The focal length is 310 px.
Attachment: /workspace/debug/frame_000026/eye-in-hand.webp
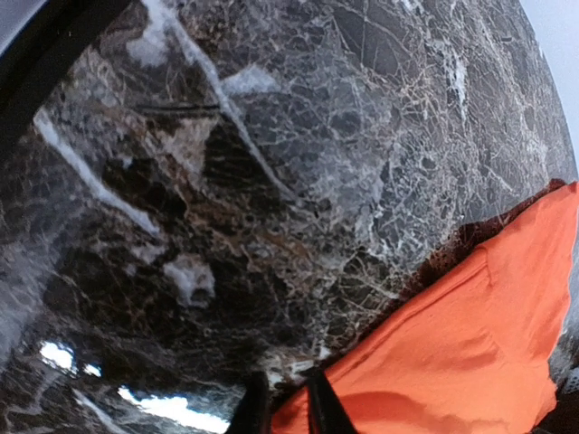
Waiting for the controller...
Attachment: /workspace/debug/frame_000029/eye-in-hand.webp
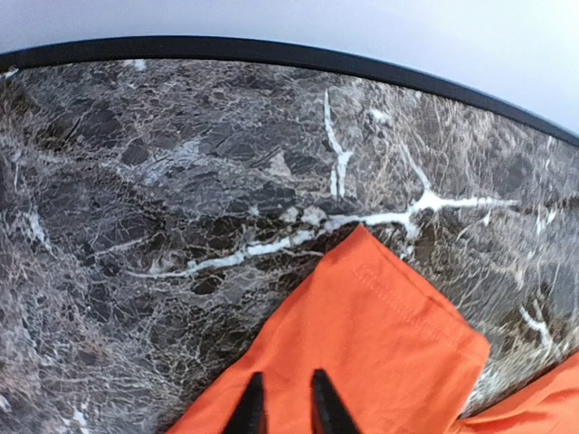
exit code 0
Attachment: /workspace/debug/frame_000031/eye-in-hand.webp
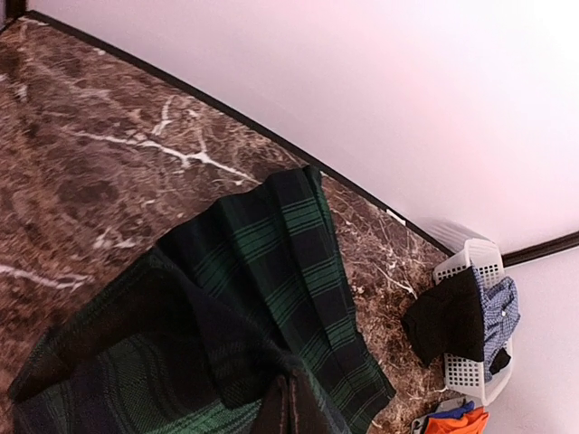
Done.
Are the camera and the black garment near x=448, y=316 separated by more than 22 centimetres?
yep
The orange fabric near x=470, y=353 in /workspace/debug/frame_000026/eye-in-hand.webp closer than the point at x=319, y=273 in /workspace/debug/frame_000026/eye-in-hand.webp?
nope
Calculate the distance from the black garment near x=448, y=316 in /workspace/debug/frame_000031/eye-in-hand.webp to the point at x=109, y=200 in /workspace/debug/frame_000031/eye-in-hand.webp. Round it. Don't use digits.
fifty-nine centimetres
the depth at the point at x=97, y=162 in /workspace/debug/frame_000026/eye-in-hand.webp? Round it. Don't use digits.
seven centimetres
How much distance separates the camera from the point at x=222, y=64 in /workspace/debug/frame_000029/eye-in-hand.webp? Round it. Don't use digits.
eighteen centimetres
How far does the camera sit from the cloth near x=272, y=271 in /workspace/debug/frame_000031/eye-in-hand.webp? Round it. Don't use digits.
thirty-seven centimetres
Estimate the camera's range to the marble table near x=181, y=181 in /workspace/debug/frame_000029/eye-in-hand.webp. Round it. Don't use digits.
seventeen centimetres
